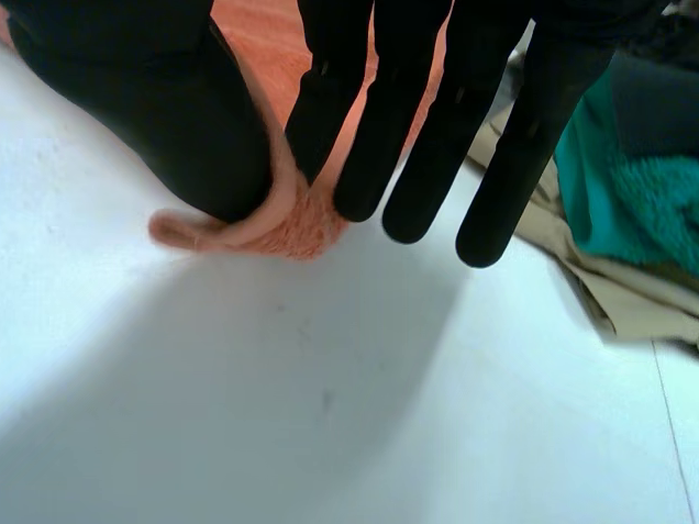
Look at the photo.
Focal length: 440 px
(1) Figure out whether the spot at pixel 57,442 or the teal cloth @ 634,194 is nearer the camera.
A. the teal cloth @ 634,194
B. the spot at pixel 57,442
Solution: B
